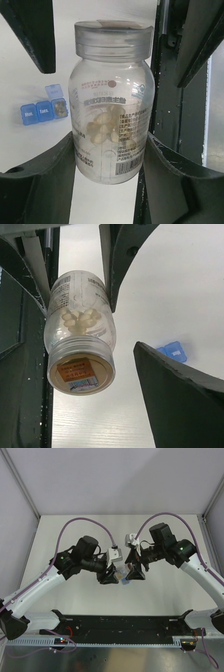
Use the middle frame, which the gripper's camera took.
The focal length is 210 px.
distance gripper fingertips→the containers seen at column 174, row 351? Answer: 281 millimeters
